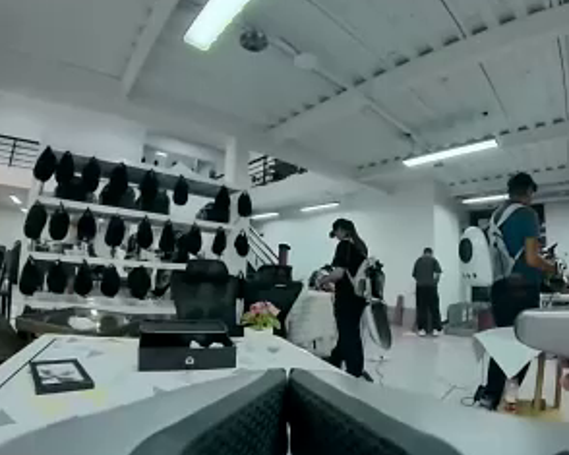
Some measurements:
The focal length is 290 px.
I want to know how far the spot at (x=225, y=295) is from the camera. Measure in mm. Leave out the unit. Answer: 2142
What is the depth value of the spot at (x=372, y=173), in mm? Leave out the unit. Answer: 4697
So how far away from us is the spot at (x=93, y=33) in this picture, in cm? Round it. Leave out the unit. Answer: 199
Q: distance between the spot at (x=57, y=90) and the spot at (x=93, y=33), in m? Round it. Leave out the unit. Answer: 0.78
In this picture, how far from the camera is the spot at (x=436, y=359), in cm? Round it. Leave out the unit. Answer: 315
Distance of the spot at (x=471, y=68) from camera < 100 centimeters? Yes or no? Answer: no
